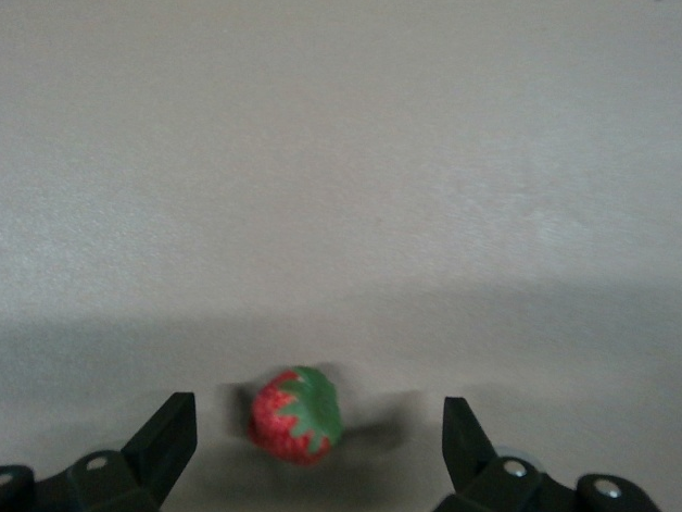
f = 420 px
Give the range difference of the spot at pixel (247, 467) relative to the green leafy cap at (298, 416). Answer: 0.9 in
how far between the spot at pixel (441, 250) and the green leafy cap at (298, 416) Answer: 3.3 in
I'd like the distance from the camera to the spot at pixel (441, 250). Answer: 6.7 in
